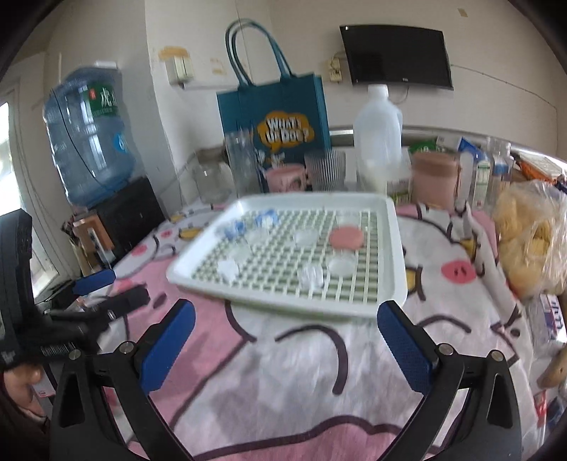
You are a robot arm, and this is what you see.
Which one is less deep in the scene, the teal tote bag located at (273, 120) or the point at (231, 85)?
teal tote bag located at (273, 120)
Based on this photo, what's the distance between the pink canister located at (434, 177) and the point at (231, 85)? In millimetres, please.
882
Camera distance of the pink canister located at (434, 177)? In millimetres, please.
306
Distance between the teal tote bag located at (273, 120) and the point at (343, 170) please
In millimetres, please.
216
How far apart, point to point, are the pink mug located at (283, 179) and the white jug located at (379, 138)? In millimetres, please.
210
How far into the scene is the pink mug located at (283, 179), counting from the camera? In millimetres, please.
442
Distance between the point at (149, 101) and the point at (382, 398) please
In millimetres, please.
797
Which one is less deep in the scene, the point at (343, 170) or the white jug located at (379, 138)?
white jug located at (379, 138)
